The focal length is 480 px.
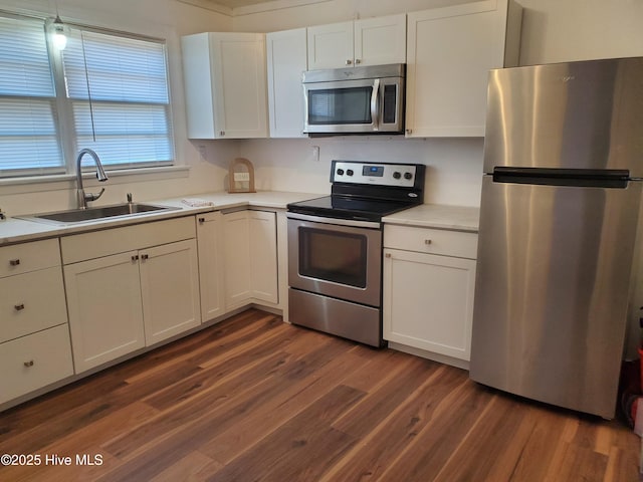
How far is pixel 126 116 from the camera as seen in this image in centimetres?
344

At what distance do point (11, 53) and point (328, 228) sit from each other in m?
2.16

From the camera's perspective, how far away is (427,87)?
2.90 m

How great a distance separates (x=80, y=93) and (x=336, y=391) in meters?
2.50

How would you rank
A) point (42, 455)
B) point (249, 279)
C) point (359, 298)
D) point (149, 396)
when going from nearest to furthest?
point (42, 455)
point (149, 396)
point (359, 298)
point (249, 279)

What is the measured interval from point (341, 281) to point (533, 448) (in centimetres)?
149

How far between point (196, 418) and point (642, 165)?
2.36 metres

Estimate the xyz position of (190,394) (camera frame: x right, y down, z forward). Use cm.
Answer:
(-72, 85, 263)

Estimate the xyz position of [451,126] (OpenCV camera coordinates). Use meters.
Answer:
(0.78, -0.69, 2.87)

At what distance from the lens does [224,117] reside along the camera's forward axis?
144 inches

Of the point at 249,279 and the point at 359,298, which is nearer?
the point at 359,298

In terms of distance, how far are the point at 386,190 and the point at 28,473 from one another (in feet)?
8.51

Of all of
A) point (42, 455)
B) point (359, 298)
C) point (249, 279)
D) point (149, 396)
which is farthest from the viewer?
point (249, 279)

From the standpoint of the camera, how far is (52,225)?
258 cm

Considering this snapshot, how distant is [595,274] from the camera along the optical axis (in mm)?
2178

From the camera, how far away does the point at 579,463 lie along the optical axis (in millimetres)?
2049

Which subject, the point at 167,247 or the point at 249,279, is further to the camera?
the point at 249,279

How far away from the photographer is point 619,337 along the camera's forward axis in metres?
2.18

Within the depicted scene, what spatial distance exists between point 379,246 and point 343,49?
4.41ft

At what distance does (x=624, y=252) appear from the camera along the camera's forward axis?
2.10m

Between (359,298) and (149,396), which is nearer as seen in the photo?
(149,396)

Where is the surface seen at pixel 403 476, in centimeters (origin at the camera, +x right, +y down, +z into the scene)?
(34, 98, 198)

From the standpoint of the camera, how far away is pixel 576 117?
2.11 meters
